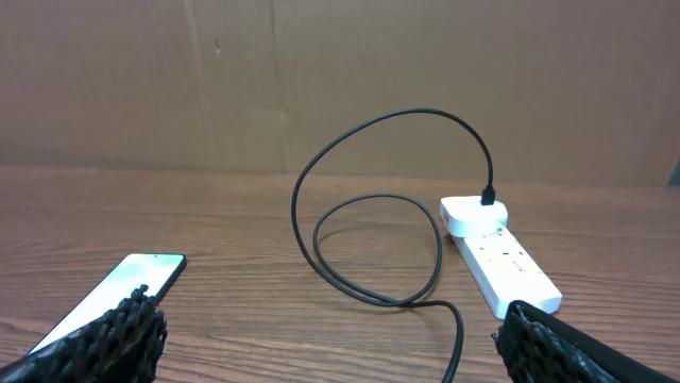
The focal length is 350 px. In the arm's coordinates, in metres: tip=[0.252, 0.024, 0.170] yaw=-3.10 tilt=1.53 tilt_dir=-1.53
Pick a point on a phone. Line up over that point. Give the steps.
Phone: at (152, 270)
Going straight down, the gripper lands: below the picture
Gap right in the picture ≈ -0.211 m
Gap up in the picture ≈ 0.231 m
Picture right, in the arm's axes = (cos(yaw), sin(yaw)) = (cos(-3.10), sin(-3.10)) = (-0.999, -0.042)
Picture up, in the arm's axes = (-sin(yaw), cos(yaw)) = (0.042, -0.999)
Move = gap right · picture right + gap up · picture up = -0.211 · (-0.999, -0.042) + 0.231 · (0.042, -0.999) = (0.220, -0.222) m
Goal = tip + move = (0.252, 0.024) + (0.220, -0.222) = (0.472, -0.198) m
Distance to move = √(0.220² + (-0.222)²) = 0.313 m
Lined up before moving (within 0.02 m)? 0.313 ≥ 0.02, so no
